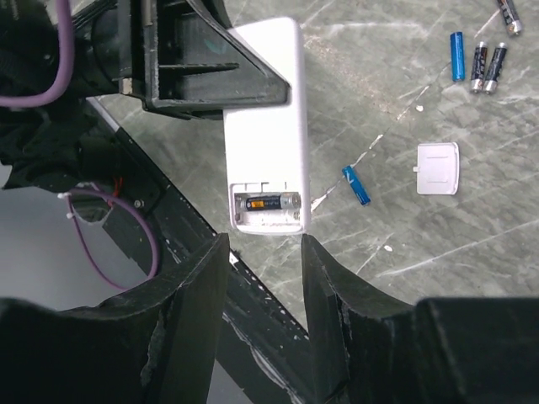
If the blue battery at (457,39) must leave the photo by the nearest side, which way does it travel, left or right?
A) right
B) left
A
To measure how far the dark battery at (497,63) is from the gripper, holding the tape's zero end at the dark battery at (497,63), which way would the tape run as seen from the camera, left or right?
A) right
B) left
B
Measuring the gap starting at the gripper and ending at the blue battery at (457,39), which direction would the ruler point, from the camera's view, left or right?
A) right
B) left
A
